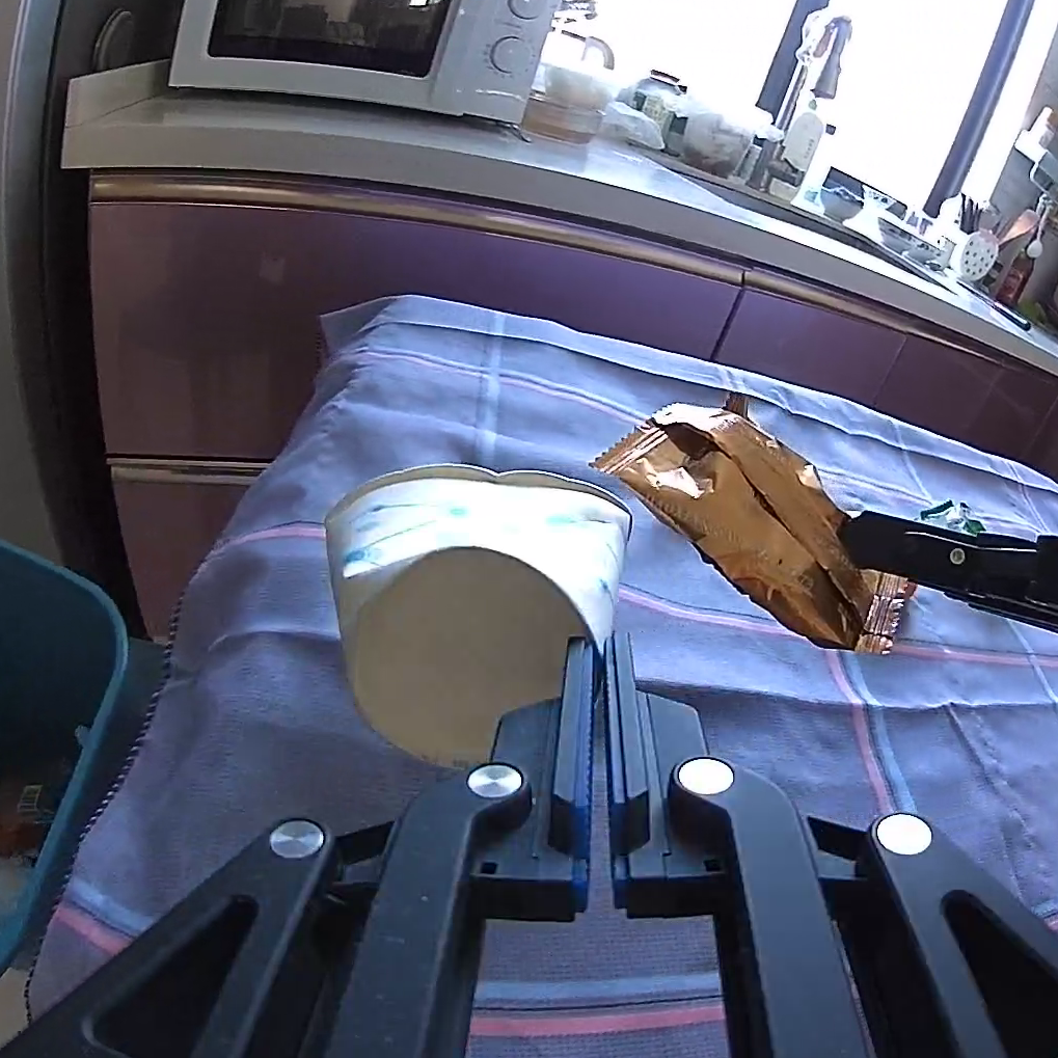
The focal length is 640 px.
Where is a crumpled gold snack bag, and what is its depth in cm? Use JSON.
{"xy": [753, 525], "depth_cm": 18.1}
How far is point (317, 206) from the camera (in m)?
0.503
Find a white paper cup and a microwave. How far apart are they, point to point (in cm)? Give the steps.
White paper cup: at (472, 608), depth ≈ 11.5 cm
Microwave: at (369, 6), depth ≈ 53.6 cm
Offset across the image ≈ 61.2 cm
Depth offset = 53.6 - 11.5 = 42.1 cm
Straight-line distance = √(offset across the image² + depth offset²) = √(61.2² + 42.1²) = 74.3 cm
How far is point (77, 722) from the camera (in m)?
0.264
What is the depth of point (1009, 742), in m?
0.253
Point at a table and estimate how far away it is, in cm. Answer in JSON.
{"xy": [483, 401], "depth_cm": 33.0}
